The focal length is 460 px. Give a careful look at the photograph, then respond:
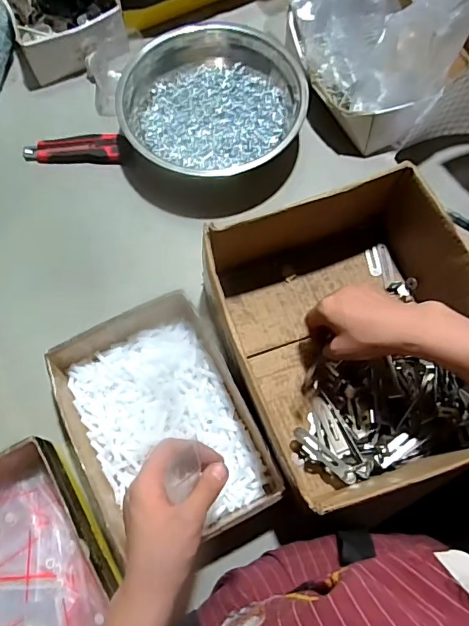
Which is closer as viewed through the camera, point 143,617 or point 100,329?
point 143,617

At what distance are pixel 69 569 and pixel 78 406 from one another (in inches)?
6.67

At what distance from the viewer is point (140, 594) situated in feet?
1.08

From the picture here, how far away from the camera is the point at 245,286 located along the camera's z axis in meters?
0.59

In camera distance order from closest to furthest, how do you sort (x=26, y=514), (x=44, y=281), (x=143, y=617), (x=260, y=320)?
(x=143, y=617) < (x=26, y=514) < (x=260, y=320) < (x=44, y=281)

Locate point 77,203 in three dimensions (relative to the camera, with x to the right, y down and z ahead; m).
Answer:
(-0.229, -0.156, 0.674)

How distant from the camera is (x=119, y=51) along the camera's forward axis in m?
0.74

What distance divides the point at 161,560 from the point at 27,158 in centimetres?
59.0

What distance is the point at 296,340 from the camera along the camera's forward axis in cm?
57.4

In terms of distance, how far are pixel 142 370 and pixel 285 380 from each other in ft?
0.56

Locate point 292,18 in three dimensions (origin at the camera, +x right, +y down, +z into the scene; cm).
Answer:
(8.0, -41.1, 69.2)

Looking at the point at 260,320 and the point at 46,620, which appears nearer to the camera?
the point at 46,620

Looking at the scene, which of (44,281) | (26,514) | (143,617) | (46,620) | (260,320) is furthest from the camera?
(44,281)

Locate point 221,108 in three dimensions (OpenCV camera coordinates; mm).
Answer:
(-21, -293, 696)

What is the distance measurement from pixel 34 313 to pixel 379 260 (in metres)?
0.47

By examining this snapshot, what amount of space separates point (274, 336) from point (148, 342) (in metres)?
0.15

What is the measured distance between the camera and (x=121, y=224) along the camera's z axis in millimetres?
656

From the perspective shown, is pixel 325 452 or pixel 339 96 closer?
pixel 325 452

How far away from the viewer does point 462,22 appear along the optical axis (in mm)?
589

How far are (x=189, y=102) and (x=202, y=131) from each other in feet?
0.20

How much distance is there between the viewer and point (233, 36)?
635 mm

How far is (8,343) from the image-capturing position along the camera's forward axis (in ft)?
1.95

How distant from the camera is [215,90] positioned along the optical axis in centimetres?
70.6
